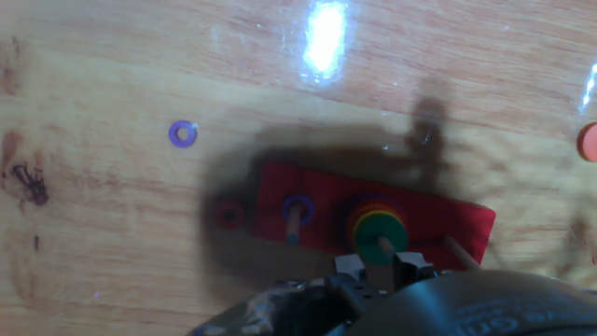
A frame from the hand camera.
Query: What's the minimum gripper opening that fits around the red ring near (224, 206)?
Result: 2.3 cm
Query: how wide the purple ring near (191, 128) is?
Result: 2.0 cm
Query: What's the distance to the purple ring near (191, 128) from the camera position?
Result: 30.8 cm
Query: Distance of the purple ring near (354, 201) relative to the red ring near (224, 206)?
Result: 9.9 cm
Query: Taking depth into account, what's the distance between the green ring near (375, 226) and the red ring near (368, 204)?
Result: 2.1 cm
